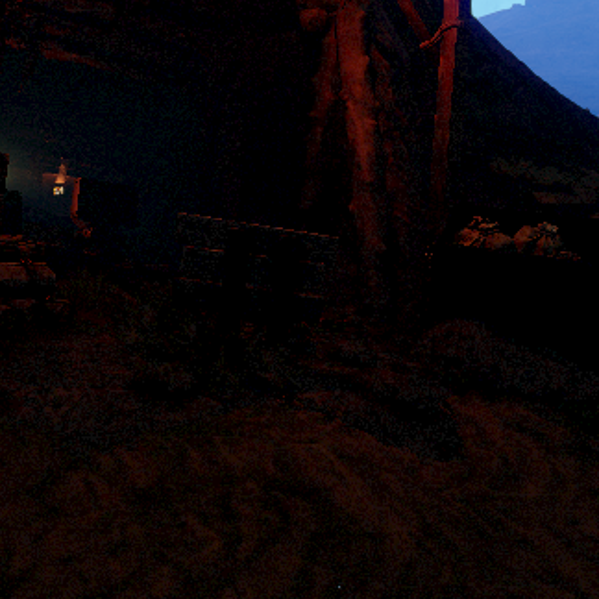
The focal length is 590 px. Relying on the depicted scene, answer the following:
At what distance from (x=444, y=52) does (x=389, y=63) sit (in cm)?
209

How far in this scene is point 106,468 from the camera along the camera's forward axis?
2.76 metres

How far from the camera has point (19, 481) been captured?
8.34 ft

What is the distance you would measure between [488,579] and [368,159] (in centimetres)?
542

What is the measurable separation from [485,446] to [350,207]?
382 cm

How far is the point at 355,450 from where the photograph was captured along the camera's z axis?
319 cm

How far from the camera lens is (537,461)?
362 centimetres

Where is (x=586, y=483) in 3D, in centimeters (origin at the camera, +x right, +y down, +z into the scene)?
(171, 108, 340)

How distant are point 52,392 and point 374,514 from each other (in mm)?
1816

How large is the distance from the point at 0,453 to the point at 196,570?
1.08m

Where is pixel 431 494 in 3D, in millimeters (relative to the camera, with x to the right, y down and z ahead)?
(687, 985, 3000)

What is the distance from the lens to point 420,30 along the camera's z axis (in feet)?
19.8

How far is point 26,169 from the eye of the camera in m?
21.5

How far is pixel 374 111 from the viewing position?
289 inches

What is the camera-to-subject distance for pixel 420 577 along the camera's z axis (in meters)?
2.30

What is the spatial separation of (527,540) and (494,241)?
2.98 m

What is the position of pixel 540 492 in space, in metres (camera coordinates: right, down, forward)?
(1.36, 1.07, 3.24)

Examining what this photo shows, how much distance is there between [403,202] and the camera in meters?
7.09
